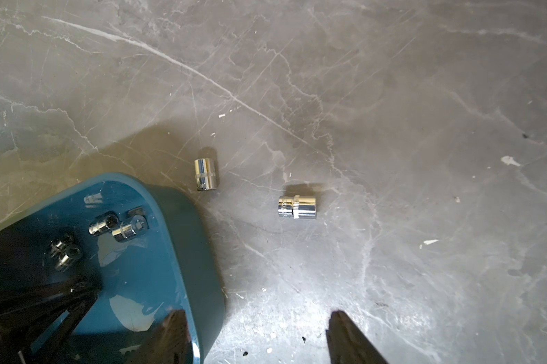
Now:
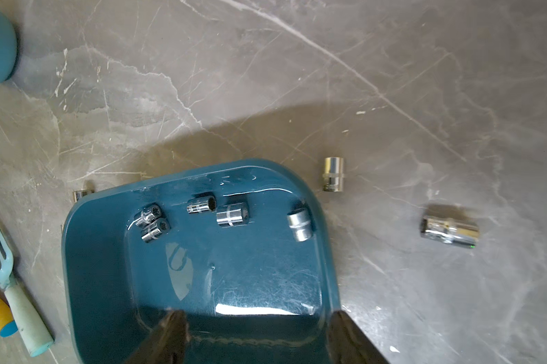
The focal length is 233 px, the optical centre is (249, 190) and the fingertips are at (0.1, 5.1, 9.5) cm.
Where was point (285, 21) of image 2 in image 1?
[151, 46]
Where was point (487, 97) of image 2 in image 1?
[312, 86]
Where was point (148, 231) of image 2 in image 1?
[60, 259]
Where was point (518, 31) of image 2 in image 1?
[323, 27]
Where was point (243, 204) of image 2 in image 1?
[136, 217]
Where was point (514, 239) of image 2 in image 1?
[353, 203]
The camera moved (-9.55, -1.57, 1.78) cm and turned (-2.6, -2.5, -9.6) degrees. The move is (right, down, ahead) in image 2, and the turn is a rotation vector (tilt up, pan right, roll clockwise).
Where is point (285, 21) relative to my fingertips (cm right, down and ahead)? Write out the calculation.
Match in image 1: (151, 46)
Lens distortion: small
With the camera's turn undone = (151, 46) rotated by (2.6, 2.5, 9.6) degrees = (186, 19)
Shift in x = 186 - 285 = -99 px
Pixels from centre = 186 - 249 = -63 px
Depth = (focal length * move right - pixels from centre * move ahead) / shift = (233 * (-9.55) - (-63) * 1.78) / (-99) = (-2225.15 - (-112.14)) / (-99) = -2113.01 / (-99) = 21.3 cm
Right of the camera: about 3.3 cm
Down from the camera: about -14.4 cm
From the fingertips = (right, down, depth) - fingertips = (3.3, -14.4, 21.3) - (0.1, 5.1, 9.5) = (3.2, -19.5, 11.8) cm
Between the fingers? no
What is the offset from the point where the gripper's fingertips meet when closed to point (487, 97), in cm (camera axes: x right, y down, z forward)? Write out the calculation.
Match in image 1: (312, 86)
Lens distortion: small
With the camera's turn undone = (312, 86) rotated by (2.6, 2.5, 9.6) degrees = (343, 85)
Shift in x = 343 - 487 = -144 px
Pixels from centre = 343 - 249 = 94 px
Depth = (focal length * move right - pixels from centre * move ahead) / shift = (233 * (-9.55) - 94 * 1.78) / (-144) = (-2225.15 - 167.32) / (-144) = -2392.47 / (-144) = 16.6 cm
Right of the camera: about 17.0 cm
Down from the camera: about -6.2 cm
From the fingertips = (right, down, depth) - fingertips = (17.0, -6.2, 16.6) - (0.1, 5.1, 9.5) = (16.9, -11.3, 7.1) cm
Between the fingers? no
